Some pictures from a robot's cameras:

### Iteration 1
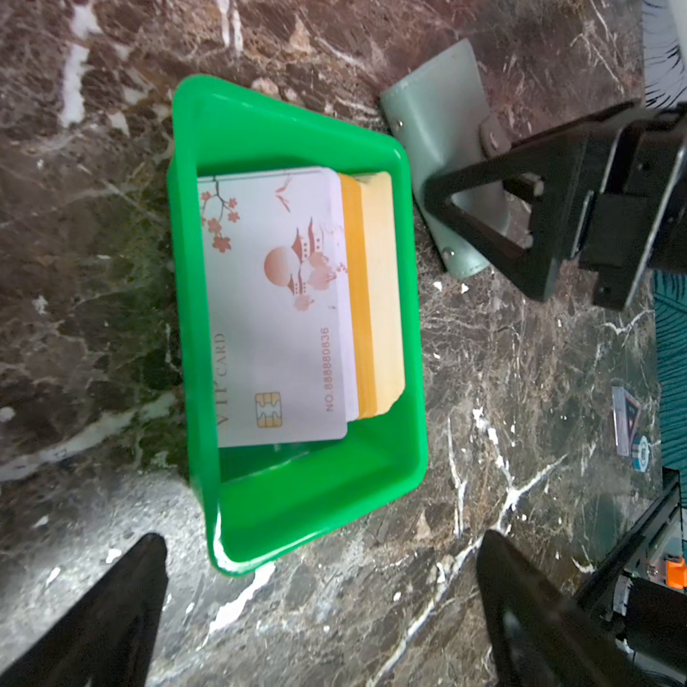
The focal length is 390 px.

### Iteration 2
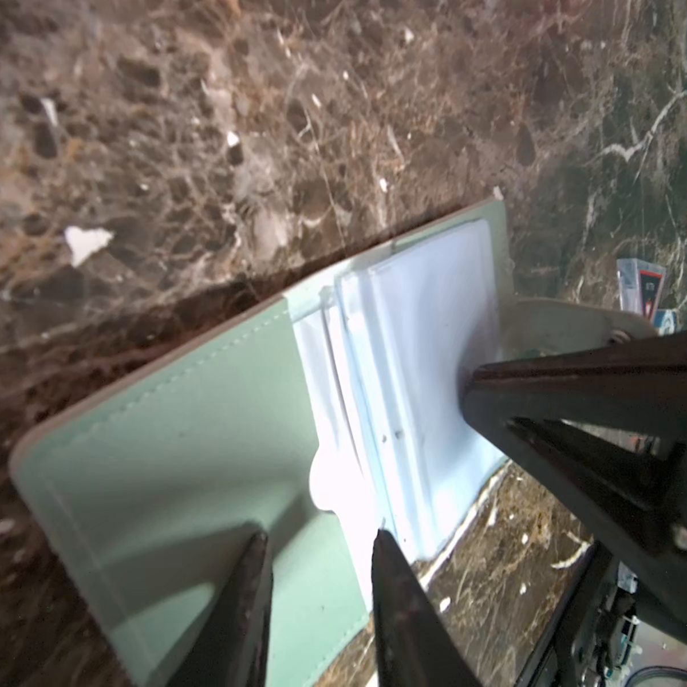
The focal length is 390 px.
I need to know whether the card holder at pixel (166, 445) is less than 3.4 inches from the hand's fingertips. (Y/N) Y
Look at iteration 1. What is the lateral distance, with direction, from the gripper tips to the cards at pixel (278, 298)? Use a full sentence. I need to move sideways to line up with the cards at pixel (278, 298), and the move is 0.5 inches left.
